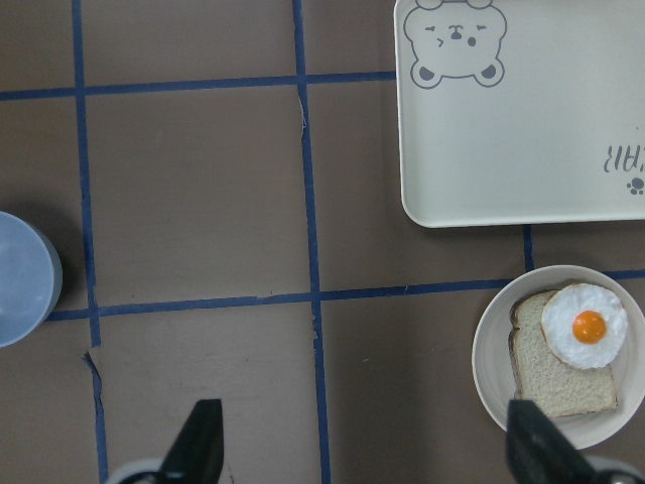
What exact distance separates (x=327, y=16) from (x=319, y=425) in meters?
0.451

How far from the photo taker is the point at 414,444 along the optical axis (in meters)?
0.518

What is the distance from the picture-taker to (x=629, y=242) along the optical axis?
0.528 metres

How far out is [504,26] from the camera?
0.522 m

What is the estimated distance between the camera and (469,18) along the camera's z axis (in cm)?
52.0

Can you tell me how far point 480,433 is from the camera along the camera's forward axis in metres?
0.521

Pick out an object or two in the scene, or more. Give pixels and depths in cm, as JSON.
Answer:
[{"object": "plate", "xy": [490, 364], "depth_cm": 51.2}]

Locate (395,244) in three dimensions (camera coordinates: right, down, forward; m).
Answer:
(0.078, 0.001, 0.518)

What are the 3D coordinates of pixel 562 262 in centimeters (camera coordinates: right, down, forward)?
(26.7, 2.1, 52.5)

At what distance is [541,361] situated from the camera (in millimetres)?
504

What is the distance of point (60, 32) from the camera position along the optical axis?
0.506 meters

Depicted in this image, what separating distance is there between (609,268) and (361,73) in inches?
13.98

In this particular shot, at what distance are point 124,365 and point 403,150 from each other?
38.4 centimetres

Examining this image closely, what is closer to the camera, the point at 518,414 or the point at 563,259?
the point at 518,414

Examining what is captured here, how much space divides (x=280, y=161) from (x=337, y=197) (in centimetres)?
7.3

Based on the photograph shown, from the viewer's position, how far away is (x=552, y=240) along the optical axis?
52.5 cm
